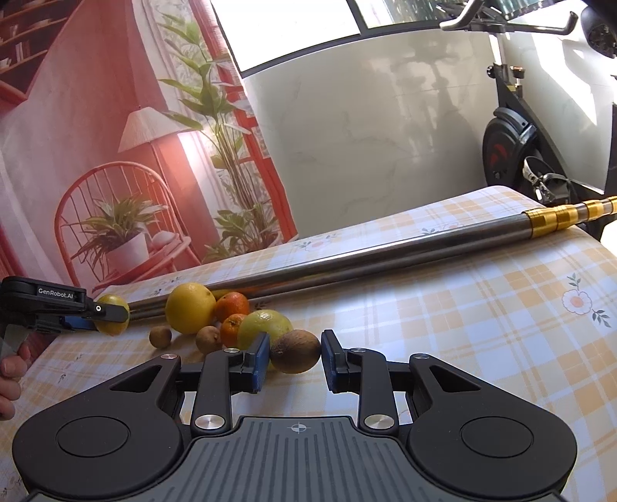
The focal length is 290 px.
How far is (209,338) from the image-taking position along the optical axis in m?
0.259

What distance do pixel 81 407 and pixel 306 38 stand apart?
5.248 ft

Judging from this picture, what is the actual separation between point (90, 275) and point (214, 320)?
64.0cm

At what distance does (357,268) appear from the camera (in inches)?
11.18

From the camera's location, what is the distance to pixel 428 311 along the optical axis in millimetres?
216

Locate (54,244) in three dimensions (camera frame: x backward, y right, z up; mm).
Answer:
(-595, -677, 73)

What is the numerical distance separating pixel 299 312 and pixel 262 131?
1129 mm

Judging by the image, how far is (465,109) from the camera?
1037mm

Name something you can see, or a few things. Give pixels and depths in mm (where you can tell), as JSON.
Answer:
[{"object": "orange", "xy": [112, 328]}, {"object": "green citrus", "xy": [263, 326]}, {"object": "big yellow citrus", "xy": [189, 308], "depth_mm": 288}, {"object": "brown oval fruit", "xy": [295, 350], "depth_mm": 130}]

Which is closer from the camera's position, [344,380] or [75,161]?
[344,380]

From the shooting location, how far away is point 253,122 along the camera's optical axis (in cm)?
109.3

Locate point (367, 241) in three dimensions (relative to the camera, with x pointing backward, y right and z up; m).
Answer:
(-0.370, 0.093, 0.038)

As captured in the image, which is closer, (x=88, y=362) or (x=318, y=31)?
(x=88, y=362)

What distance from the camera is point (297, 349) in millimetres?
130

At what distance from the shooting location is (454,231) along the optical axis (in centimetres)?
25.2

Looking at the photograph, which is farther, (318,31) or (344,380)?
(318,31)

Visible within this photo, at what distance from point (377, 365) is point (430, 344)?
0.127 meters

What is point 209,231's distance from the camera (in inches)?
39.37
